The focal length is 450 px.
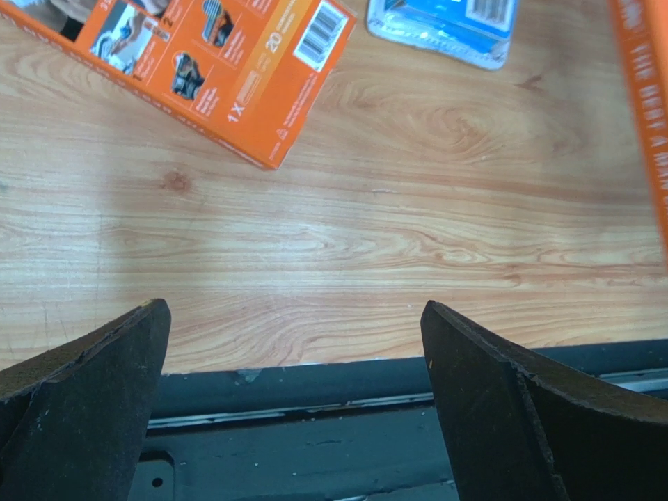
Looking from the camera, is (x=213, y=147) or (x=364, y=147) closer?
(x=213, y=147)

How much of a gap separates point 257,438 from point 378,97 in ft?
0.774

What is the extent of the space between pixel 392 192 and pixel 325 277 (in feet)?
0.238

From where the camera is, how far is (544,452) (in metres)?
0.079

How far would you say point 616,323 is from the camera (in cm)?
40.9

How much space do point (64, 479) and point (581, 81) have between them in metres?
0.404

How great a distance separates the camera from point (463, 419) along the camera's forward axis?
11.5 centimetres

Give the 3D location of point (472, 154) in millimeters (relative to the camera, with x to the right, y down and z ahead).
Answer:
(97, -68, 328)

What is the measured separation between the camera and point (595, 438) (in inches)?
2.61

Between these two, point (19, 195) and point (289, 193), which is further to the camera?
point (289, 193)

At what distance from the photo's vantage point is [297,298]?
0.291 meters

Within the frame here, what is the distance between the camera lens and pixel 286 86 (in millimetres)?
246

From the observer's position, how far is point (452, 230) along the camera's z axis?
0.330 metres

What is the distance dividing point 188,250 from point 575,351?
33.7cm

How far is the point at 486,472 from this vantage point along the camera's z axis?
102 mm

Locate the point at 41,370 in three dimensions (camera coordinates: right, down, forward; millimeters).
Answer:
(-57, 23, 83)

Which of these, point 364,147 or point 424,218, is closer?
point 364,147

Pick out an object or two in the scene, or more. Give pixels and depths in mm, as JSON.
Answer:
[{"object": "table", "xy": [316, 240], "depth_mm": 291}, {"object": "orange card", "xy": [192, 62], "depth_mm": 225}]
